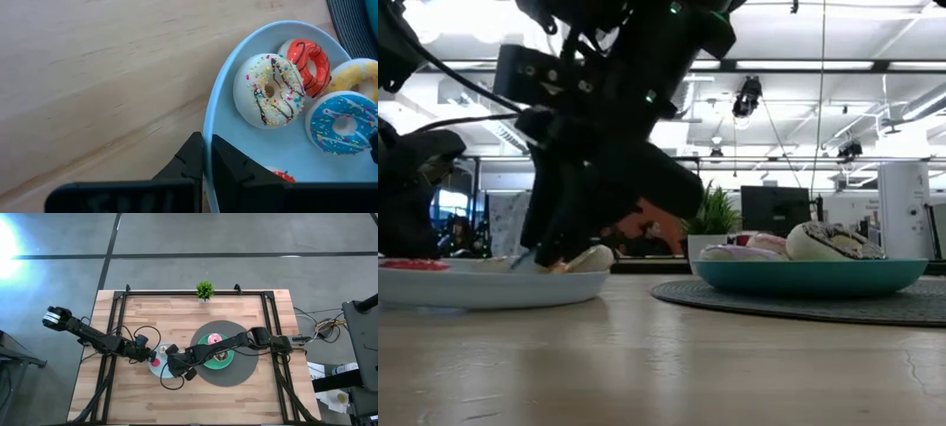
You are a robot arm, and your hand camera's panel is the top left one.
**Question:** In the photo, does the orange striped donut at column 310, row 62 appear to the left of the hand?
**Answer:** no

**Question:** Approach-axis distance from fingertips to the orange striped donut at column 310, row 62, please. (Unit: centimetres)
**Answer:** 4.2

